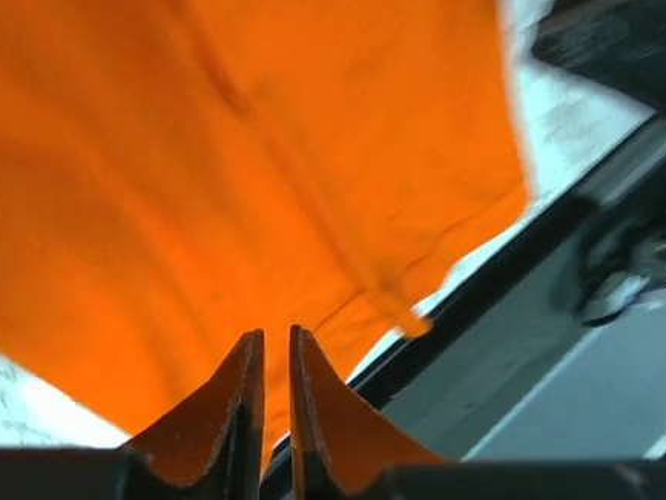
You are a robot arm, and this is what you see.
range to point [238, 293] - 8 in
point [260, 230] camera depth - 8 in
lens-to-point [537, 226] distance - 13 in
